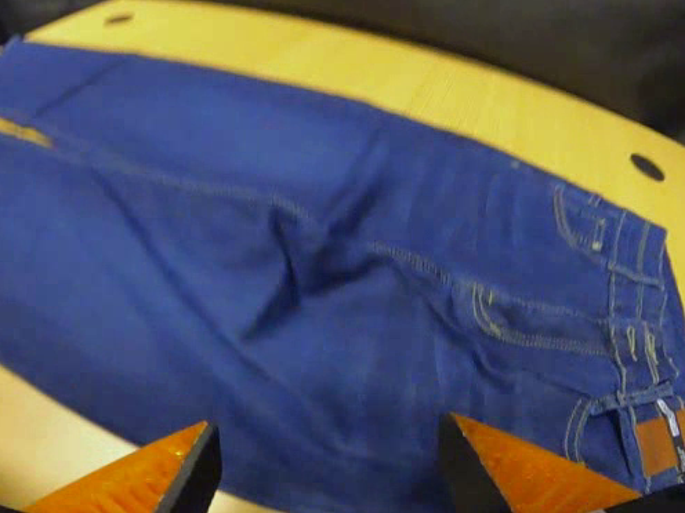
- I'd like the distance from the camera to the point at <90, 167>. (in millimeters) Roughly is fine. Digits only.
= 312
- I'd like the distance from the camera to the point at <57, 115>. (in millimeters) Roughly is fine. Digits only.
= 367
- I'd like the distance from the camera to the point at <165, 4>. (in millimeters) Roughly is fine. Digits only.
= 639
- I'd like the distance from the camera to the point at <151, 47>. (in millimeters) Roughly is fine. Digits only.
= 510
